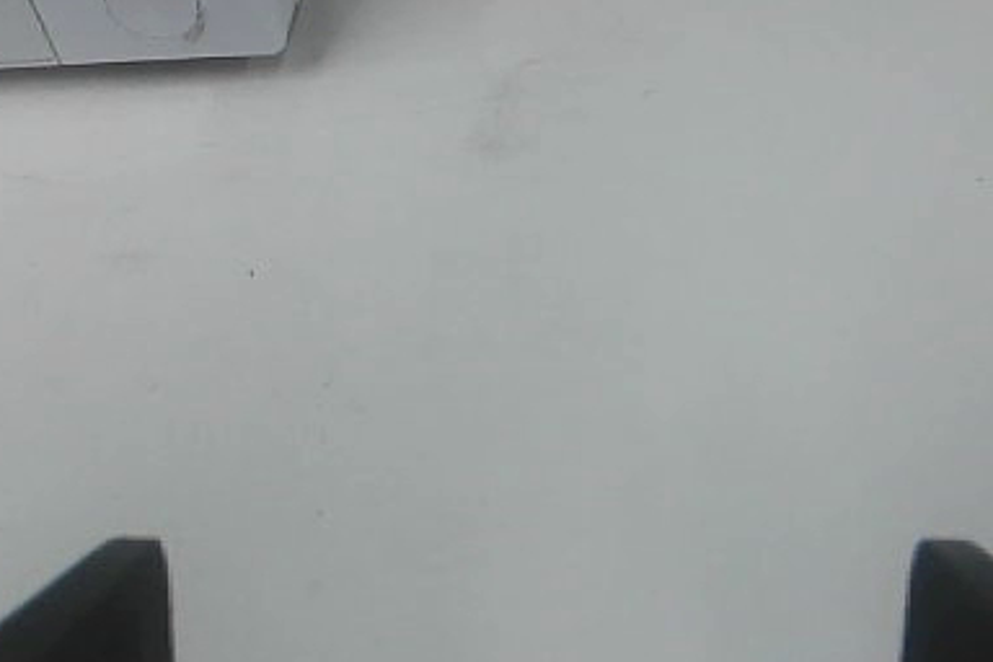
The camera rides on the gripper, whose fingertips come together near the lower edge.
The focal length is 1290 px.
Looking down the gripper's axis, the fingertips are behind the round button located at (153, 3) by 16.1 in.
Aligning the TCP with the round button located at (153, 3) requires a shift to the left.
